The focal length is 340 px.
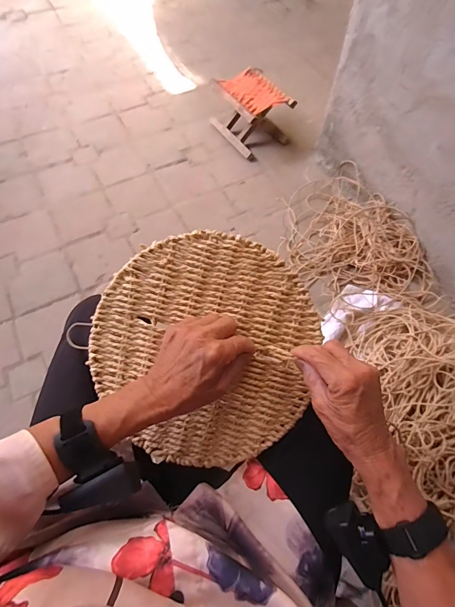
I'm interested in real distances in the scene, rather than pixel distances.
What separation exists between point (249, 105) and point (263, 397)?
124.7 centimetres

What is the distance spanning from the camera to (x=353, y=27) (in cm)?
101.6

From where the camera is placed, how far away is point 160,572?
27.1cm

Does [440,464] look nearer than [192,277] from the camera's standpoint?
No

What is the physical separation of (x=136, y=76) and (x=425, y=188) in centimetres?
144.4

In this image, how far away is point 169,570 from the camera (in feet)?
0.895

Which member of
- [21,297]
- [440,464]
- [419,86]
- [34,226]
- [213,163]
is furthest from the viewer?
[213,163]

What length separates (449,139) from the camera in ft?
2.956

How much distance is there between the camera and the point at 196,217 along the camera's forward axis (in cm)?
128.6

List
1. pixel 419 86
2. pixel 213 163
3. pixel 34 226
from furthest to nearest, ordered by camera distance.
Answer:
pixel 213 163 > pixel 34 226 > pixel 419 86

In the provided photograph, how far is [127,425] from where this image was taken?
0.327 meters

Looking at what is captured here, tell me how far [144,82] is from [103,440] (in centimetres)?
181.6

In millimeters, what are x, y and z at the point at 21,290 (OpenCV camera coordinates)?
(-656, -40, 1106)

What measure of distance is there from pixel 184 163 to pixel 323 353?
4.170 feet

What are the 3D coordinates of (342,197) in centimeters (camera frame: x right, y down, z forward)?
(44.4, -40.6, 129.1)

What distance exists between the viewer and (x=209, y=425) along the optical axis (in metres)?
0.414

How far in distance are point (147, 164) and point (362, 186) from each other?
85.3 cm

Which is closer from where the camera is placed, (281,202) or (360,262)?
(360,262)

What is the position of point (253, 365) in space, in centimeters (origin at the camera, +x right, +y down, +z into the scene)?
(3.3, 7.7, 41.7)

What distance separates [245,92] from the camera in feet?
4.403

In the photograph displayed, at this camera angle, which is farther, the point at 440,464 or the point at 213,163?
the point at 213,163

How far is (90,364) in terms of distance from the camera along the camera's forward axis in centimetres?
41.7

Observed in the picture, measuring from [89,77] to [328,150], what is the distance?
1229 mm
